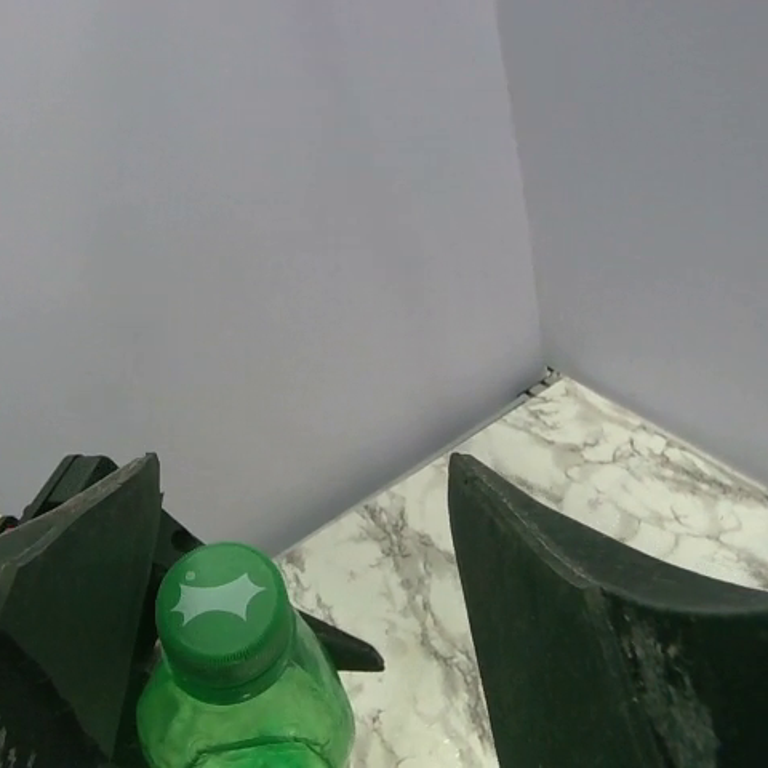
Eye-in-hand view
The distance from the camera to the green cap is five inches.
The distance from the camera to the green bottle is six inches.
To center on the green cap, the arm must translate left.
